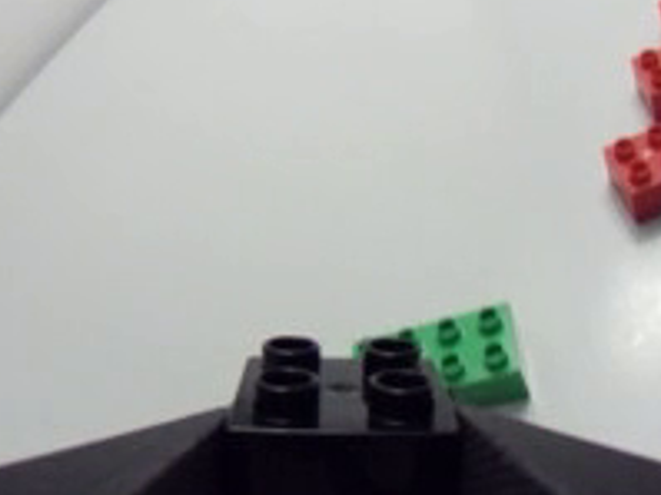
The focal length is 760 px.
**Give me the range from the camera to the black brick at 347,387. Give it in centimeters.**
11.3

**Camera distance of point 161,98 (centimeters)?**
54.4

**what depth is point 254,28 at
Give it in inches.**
21.9

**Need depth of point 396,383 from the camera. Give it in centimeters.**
10.6

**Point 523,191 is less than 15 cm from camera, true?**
No

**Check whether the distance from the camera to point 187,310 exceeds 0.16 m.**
Yes

